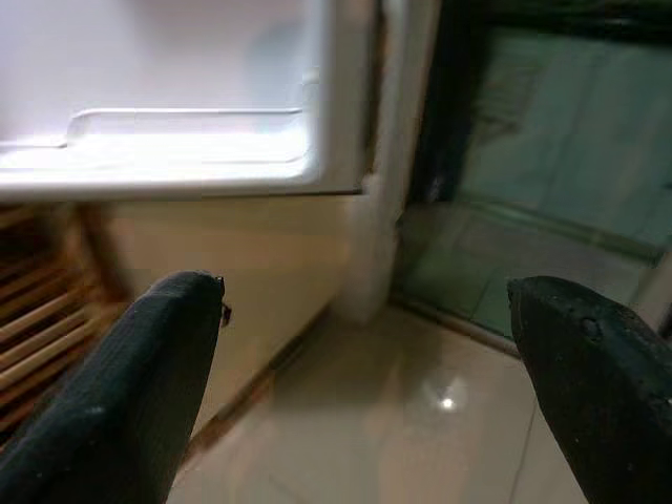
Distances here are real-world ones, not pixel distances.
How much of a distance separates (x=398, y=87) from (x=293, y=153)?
525 mm

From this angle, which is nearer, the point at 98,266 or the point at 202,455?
the point at 98,266

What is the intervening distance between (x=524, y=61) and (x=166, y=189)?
877mm

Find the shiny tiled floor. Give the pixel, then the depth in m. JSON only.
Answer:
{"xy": [400, 429], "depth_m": 0.902}

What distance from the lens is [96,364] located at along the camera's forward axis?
61mm

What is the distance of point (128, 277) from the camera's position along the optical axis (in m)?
0.557

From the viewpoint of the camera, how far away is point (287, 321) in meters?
0.917

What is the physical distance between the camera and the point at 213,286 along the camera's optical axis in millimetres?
97

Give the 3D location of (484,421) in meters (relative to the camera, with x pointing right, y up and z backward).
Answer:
(0.320, -0.380, -0.924)

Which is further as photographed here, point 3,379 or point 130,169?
point 3,379

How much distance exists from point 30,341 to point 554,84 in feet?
3.478

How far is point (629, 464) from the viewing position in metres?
0.064

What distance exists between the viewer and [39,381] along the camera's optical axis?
546mm

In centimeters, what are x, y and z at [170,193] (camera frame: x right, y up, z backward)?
(-13.6, 4.4, -34.6)

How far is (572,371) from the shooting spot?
0.075 metres

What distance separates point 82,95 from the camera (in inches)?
13.68

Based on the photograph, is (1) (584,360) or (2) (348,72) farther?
(2) (348,72)

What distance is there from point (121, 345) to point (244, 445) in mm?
914
